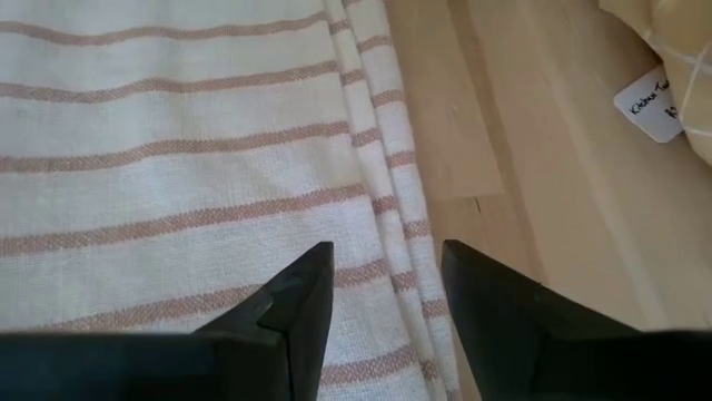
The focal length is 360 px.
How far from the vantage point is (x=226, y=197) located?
6.10 inches

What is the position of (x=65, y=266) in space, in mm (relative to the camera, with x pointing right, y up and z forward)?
(-112, -26, 139)

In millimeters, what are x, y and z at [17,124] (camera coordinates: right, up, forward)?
(-148, 34, 157)

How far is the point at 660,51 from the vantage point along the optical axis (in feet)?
0.57

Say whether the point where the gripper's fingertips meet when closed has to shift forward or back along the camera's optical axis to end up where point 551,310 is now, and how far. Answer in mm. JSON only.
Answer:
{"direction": "back", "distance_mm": 44}

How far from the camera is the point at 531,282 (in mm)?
77

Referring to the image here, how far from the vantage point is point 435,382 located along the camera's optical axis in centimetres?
13.9

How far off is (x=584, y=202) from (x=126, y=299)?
8.05 inches

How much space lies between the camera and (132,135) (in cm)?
16.1

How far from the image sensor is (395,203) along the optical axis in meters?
0.16

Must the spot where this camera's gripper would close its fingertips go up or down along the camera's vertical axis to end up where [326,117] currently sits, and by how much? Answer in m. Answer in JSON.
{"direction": "up", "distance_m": 0.059}

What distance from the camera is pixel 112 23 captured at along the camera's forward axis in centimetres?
18.0

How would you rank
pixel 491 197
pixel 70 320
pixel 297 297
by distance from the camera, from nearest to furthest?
pixel 297 297
pixel 70 320
pixel 491 197

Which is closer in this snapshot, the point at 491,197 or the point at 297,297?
the point at 297,297

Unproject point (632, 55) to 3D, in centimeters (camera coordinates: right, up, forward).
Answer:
(16.2, 8.5, 20.8)

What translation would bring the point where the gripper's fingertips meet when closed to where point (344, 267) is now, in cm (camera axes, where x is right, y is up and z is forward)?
(-1.5, -0.9, 4.1)

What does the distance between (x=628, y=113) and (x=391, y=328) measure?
172mm

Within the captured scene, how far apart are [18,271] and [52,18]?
126 millimetres

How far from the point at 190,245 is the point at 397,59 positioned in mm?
136

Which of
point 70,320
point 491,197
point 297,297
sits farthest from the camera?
point 491,197

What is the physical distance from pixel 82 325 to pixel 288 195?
0.297ft

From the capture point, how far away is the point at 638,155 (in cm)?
18.4

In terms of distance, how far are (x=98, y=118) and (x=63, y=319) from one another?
0.283 ft

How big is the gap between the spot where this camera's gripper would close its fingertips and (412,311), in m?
0.05

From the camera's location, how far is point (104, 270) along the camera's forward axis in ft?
0.46

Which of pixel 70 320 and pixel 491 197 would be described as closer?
pixel 70 320

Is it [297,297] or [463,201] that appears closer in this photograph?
[297,297]
